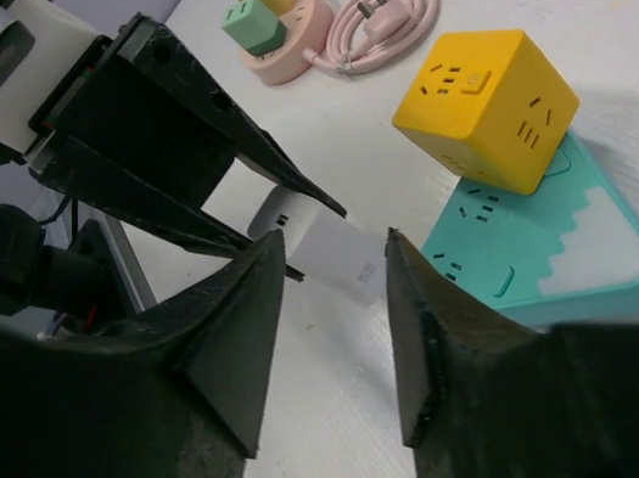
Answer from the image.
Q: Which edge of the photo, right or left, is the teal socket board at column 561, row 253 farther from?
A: left
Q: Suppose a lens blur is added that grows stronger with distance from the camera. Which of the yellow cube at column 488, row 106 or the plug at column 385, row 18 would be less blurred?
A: the yellow cube
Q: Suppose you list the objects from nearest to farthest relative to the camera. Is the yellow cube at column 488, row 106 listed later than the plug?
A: no
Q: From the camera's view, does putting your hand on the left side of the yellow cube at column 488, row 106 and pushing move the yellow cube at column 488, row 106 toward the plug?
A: no
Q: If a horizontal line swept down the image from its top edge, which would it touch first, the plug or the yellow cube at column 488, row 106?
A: the plug
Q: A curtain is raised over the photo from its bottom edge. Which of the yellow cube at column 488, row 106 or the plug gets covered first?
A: the yellow cube
